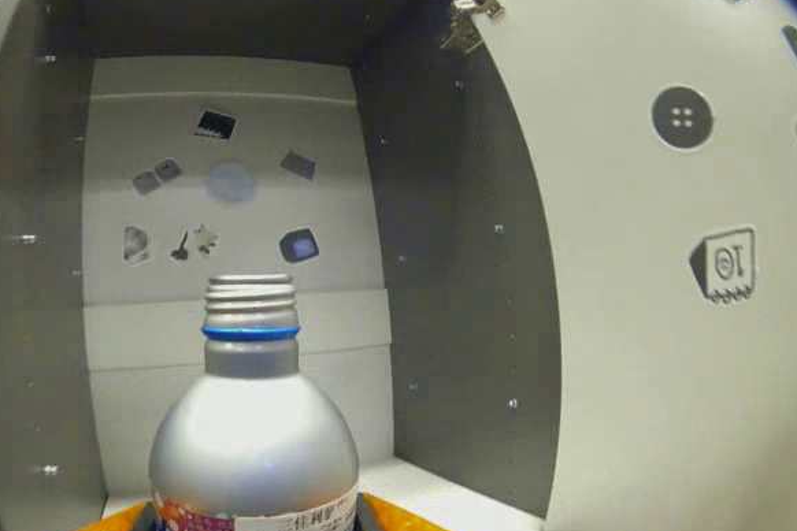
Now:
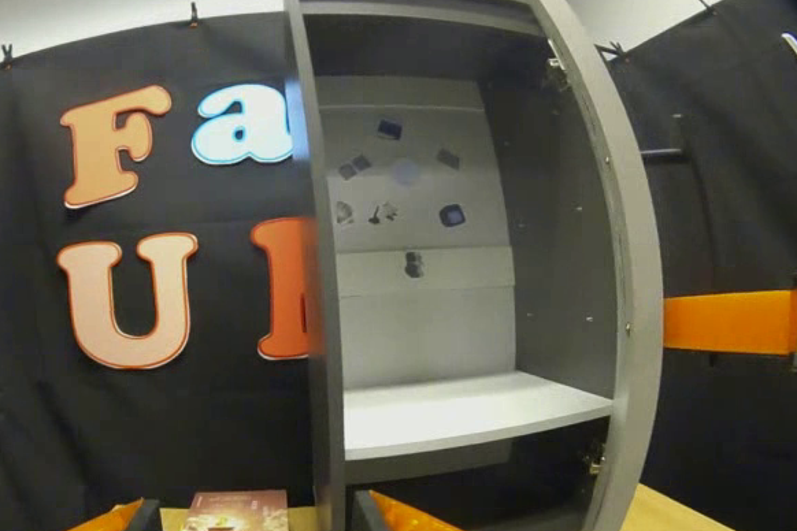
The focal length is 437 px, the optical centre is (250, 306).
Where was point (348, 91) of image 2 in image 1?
[162, 74]
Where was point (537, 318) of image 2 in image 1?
[425, 391]
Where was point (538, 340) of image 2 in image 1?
[427, 421]
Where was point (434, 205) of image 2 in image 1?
[273, 232]
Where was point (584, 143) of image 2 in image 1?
[513, 119]
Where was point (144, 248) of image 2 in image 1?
out of view
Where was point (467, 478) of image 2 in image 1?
out of view
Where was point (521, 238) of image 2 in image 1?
[400, 276]
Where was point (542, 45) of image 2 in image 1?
out of view
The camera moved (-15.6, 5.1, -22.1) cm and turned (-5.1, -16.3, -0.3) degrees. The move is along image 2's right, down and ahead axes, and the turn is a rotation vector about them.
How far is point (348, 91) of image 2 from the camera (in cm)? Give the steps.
Match in image 1: (162, 74)
Lens distortion: too large to triangulate
Estimated depth: about 71.6 cm
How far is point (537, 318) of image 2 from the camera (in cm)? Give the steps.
Match in image 1: (425, 391)
Lens distortion: too large to triangulate
Estimated depth: about 60.7 cm
